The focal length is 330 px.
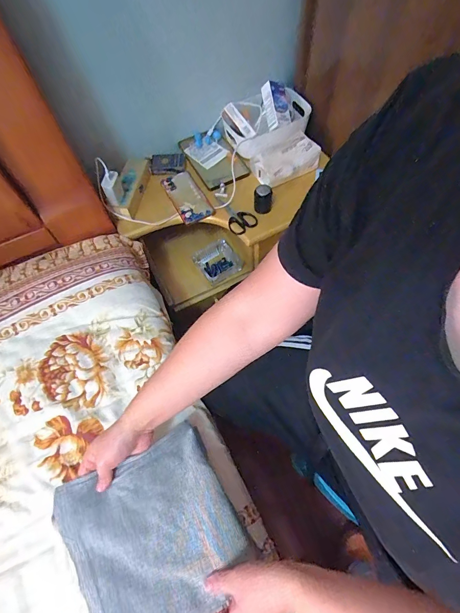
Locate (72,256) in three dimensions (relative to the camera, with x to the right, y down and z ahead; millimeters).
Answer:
(-328, -105, 685)

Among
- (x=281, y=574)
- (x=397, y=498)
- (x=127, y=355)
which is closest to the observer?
(x=397, y=498)

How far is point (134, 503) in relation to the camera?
17.24 inches

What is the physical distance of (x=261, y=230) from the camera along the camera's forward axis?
732 millimetres

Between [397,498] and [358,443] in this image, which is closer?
[397,498]

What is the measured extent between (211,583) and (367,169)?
1.546 feet

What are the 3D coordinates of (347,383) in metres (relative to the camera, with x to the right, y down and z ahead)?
(0.099, 0.065, 0.276)

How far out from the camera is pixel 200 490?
1.457 ft

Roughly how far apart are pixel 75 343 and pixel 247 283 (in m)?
0.38

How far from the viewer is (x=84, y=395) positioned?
549mm

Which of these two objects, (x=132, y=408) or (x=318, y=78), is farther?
(x=318, y=78)

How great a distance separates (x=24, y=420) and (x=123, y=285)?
0.28 meters

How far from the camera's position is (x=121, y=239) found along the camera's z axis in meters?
0.74

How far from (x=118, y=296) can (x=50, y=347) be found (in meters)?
0.15

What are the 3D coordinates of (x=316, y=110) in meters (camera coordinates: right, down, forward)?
(0.223, -0.504, 0.846)

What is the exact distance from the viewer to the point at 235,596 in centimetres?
36.0

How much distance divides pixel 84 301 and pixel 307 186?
56.3 centimetres

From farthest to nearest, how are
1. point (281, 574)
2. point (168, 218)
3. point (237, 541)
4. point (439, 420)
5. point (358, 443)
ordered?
point (168, 218) → point (237, 541) → point (281, 574) → point (358, 443) → point (439, 420)

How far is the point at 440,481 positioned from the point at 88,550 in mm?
423

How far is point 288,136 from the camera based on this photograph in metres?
0.79

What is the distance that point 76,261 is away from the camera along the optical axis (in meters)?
0.67

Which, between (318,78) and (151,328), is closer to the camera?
(151,328)

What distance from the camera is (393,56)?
0.58m
